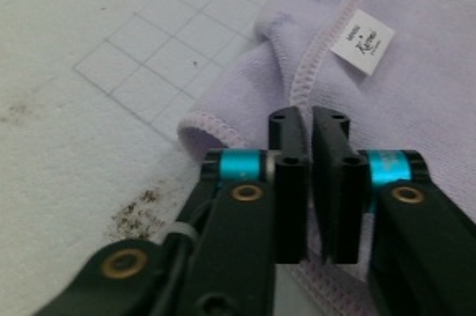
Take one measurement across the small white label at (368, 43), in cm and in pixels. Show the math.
Actual size ~ 2.0 cm
Edges: (345, 29), (382, 53)
Size in the image = sqrt((382 - 345)**2 + (53 - 29)**2) = 44 px
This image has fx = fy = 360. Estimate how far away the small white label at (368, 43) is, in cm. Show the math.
Depth = focal length * actual size / size in the image = 360 * 2.0 / 44 = 16.4 cm
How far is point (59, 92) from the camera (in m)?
0.150
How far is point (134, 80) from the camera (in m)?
0.153
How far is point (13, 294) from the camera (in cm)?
11.3
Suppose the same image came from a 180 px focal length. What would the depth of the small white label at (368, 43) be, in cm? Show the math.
Depth = focal length * actual size / size in the image = 180 * 2.0 / 44 = 8.2 cm
